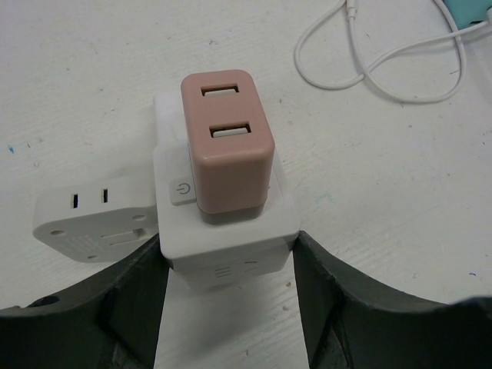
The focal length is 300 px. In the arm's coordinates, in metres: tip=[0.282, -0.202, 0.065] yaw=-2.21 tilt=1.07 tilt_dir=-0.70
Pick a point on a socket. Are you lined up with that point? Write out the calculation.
Socket: pixel (254, 231)
Where the gripper would land if lowered vertically: (234, 236)
Offset right in the image ≈ 0.006 m
Offset up in the image ≈ 0.001 m
Image right, in the arm's axes = (cos(yaw), sin(yaw)) = (cos(-2.21), sin(-2.21)) = (-0.597, -0.803)
Image up, in the arm's axes = (-sin(yaw), cos(yaw)) = (0.803, -0.597)
Move = offset right · image right + offset up · image up = 0.006 · (-0.597, -0.803) + 0.001 · (0.803, -0.597) = (-0.003, -0.005) m
New position = tip + move = (0.282, -0.202) + (-0.003, -0.005) = (0.279, -0.207) m
Length of the move = √((-0.003)² + (-0.005)²) = 0.006 m
Lined up (within 0.02 m)? 0.006 < 0.02, so yes
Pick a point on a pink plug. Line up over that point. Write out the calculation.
Pink plug: pixel (227, 146)
Where the gripper would land if lowered vertically: (234, 236)
Offset right in the image ≈ -0.006 m
Offset up in the image ≈ 0.023 m
Image right, in the arm's axes = (cos(yaw), sin(yaw)) = (cos(-2.21), sin(-2.21)) = (-0.597, -0.803)
Image up, in the arm's axes = (-sin(yaw), cos(yaw)) = (0.803, -0.597)
Move = offset right · image right + offset up · image up = -0.006 · (-0.597, -0.803) + 0.023 · (0.803, -0.597) = (0.022, -0.009) m
New position = tip + move = (0.282, -0.202) + (0.022, -0.009) = (0.304, -0.211) m
Length of the move = √(0.022² + (-0.009)²) = 0.024 m
Lined up before moving (within 0.02 m)? 0.024 ≥ 0.02, so no
